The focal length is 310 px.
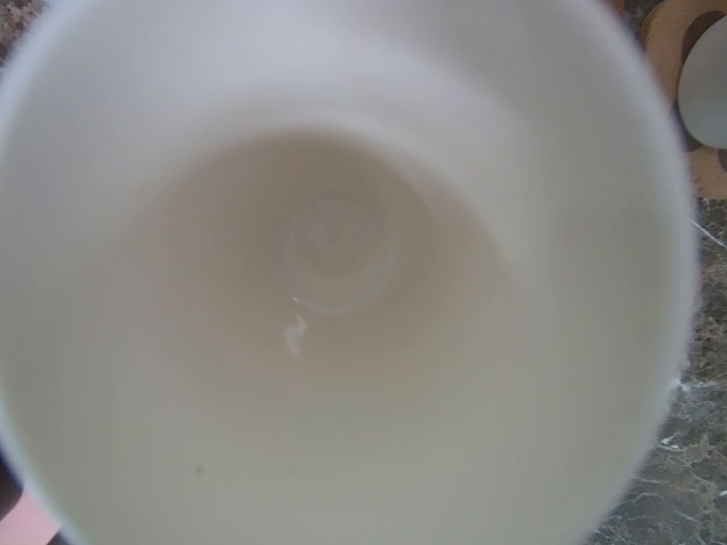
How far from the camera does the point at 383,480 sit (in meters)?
0.065

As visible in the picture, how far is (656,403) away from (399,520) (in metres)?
0.038

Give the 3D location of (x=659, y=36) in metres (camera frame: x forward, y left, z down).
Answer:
(0.185, -0.164, -0.124)

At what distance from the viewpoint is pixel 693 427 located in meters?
0.244

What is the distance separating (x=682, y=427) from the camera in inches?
9.58

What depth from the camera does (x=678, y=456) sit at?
248mm

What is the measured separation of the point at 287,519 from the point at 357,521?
0.014 metres

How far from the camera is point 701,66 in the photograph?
178mm

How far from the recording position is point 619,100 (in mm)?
34

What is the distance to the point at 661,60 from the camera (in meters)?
0.187

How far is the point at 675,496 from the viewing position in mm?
255

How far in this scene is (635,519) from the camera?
0.256 m

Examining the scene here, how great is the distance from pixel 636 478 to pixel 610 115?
1.044ft

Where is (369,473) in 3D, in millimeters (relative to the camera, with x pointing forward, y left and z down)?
(66, -1, 40)

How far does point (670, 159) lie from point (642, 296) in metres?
0.014

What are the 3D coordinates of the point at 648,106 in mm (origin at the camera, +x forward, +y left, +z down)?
(36, -31, -17)
